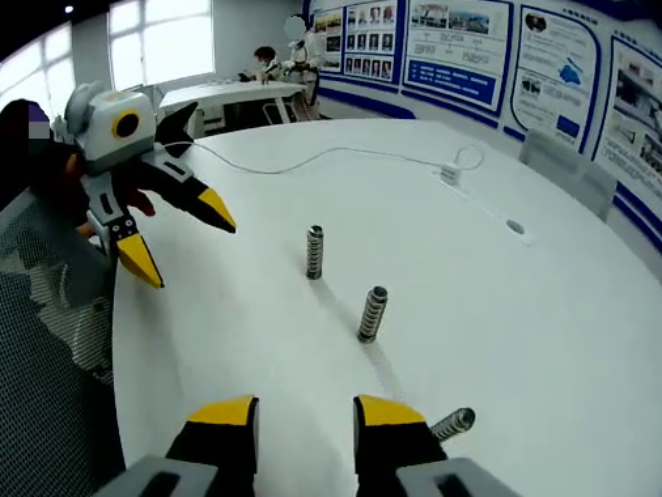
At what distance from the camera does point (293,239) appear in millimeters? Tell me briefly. The camera is 332 mm from point (293,239).
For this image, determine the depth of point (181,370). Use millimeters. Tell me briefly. Estimated at 185 mm.
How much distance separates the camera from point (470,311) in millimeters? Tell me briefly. 259 mm, roughly.
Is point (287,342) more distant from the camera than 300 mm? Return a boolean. False
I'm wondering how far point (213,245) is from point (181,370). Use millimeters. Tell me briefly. I get 167 mm.
